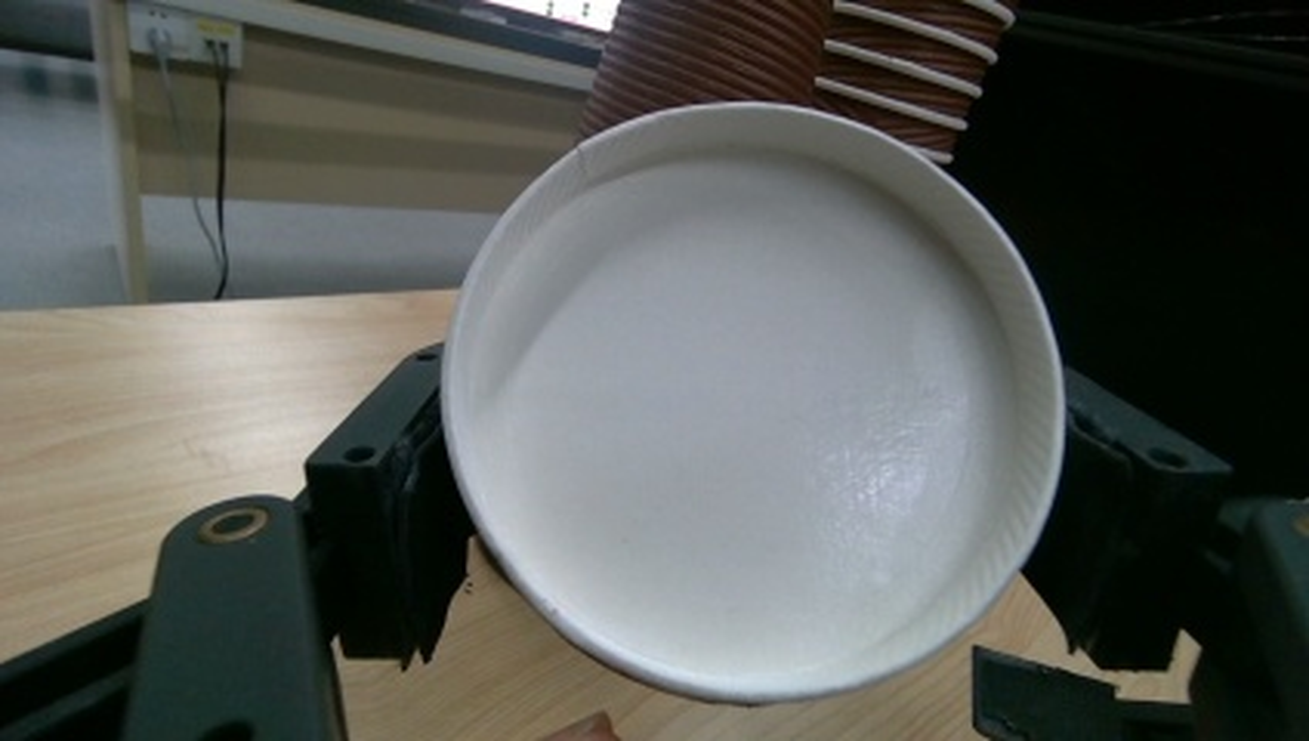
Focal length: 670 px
the cup at (x=754, y=402) breadth	0.07 metres
